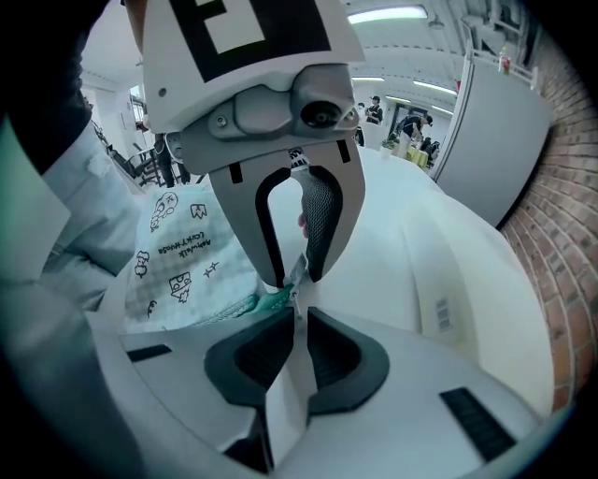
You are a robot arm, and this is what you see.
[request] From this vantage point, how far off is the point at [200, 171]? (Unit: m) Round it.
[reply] 0.08
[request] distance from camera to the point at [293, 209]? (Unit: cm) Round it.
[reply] 21
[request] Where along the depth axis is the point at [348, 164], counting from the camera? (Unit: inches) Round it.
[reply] 4
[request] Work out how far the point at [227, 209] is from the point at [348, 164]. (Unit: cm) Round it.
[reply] 10
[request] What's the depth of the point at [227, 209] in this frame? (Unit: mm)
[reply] 95
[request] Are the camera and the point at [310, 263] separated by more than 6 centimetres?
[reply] Yes.
